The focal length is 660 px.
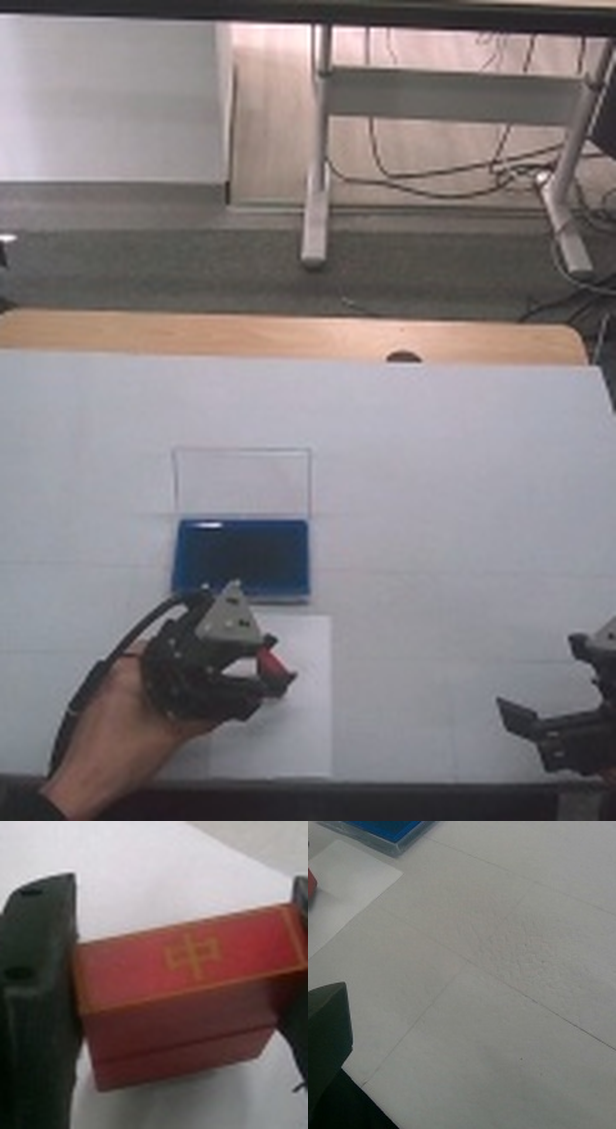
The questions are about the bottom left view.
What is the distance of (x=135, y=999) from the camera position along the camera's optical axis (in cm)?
9.6

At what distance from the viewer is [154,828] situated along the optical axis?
6.25 inches

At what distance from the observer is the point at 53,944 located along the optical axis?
90 mm

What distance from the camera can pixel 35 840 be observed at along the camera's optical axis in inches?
6.07

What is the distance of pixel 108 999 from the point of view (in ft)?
0.32

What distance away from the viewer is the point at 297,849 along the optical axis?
0.16 m

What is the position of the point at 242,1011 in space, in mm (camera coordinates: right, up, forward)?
(14, -6, 107)

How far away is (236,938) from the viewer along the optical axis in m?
0.10

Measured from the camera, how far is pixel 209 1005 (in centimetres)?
10.3

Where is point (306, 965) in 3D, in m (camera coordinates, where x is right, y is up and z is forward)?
(0.023, 0.001, 0.101)

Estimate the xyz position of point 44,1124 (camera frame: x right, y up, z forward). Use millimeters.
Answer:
(-14, -19, 85)

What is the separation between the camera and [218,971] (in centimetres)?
9.9
